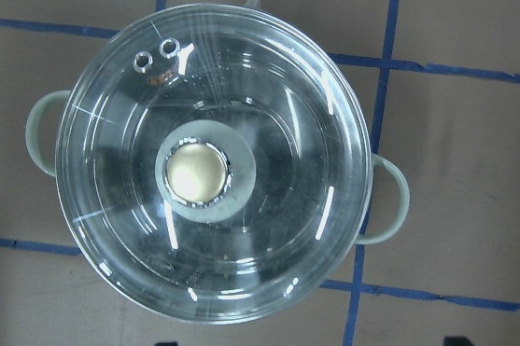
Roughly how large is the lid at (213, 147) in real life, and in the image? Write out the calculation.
True span ≈ 24.2 cm
Endpoints: (213, 5), (213, 322)
Apparent span = 322 - 5 = 317 px
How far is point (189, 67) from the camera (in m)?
0.367
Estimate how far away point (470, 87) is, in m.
0.451
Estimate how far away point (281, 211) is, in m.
0.412
